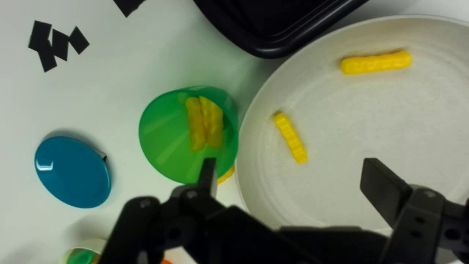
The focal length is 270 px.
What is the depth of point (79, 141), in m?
0.305
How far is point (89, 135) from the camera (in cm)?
30.9
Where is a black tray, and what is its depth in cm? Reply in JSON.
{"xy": [278, 33], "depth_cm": 23.9}
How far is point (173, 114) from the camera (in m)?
0.254
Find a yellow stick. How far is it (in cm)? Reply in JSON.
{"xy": [377, 63], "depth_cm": 22.5}
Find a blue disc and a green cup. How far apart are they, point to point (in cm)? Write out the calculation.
Blue disc: pixel (73, 172), depth ≈ 32.6 cm
Green cup: pixel (163, 128), depth ≈ 23.8 cm
Difference in the image plane ≈ 14.2 cm
Depth difference = 32.6 − 23.8 = 8.8 cm
Straight-line distance = √(difference in the image plane² + depth difference²) = √(14.2² + 8.8²) = 16.7 cm
